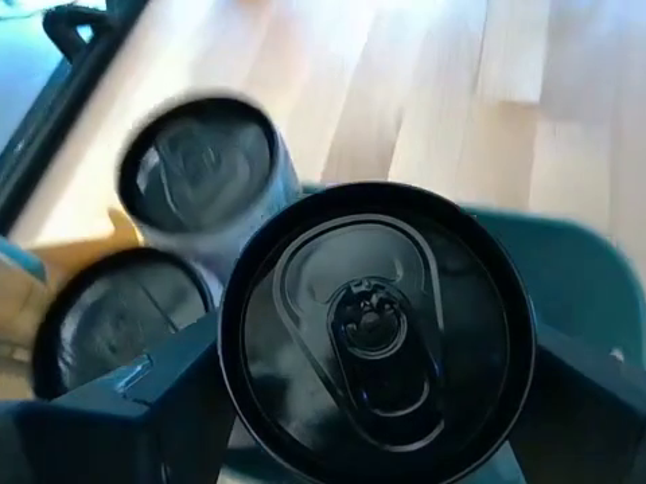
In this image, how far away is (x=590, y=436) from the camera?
6.6 centimetres

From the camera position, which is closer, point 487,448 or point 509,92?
point 487,448

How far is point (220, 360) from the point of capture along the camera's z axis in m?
0.07

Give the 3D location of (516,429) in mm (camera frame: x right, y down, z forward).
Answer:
(38, 37, 85)

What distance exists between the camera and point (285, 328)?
8.0 cm

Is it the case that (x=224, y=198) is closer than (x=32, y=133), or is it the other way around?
(x=224, y=198)

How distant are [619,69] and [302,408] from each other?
14.42 inches

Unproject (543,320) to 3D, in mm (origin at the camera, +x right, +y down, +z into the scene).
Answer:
(124, 44, 248)

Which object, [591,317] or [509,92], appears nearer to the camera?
[591,317]

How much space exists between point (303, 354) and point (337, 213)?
28 mm

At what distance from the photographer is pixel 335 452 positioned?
0.229 ft

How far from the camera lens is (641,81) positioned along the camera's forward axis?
0.32 metres

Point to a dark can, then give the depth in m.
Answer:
[374, 323], 0.077 m

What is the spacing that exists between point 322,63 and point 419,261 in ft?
1.09

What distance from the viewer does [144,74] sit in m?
0.40

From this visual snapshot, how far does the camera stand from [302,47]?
38.7 centimetres

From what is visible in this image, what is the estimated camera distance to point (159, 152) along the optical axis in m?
0.14

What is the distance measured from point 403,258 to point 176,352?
0.145 feet
